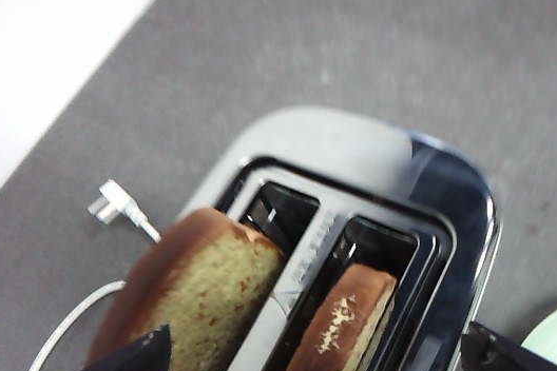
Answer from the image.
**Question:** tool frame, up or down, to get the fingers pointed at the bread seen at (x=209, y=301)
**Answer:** down

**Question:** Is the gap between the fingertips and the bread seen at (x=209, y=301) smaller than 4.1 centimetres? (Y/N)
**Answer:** N

